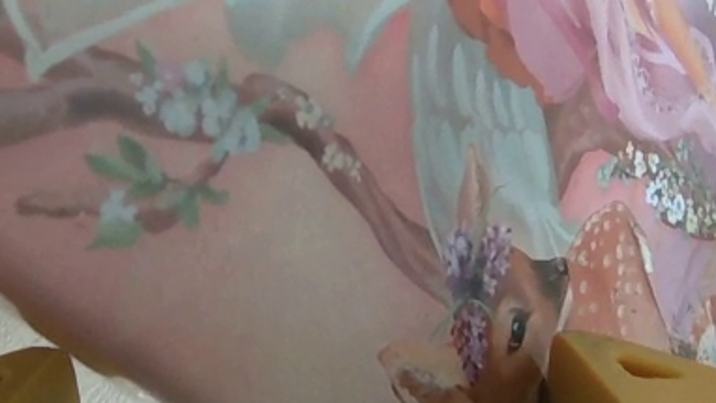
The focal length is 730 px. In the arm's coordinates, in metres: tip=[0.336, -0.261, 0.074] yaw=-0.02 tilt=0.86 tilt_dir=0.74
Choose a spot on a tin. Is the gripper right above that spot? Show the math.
Tin: at (265, 36)
Spot straight below the gripper: (300, 372)
Error right in the picture ≈ -0.025 m
Error up in the picture ≈ 0.037 m
Picture right, in the arm's axes = (cos(yaw), sin(yaw)) = (cos(-0.02), sin(-0.02)) = (1.000, -0.020)
Picture up, in the arm's axes = (-sin(yaw), cos(yaw)) = (0.020, 1.000)
Move = error right × picture right + error up × picture up = -0.025 × (1.000, -0.020) + 0.037 × (0.020, 1.000) = (-0.024, 0.037) m
Target = tip + move = (0.336, -0.261) + (-0.024, 0.037) = (0.312, -0.224) m
Distance to move = √((-0.024)² + 0.037²) = 0.044 m
Lined up (within 0.02 m)? 0.044 ≥ 0.02, so no
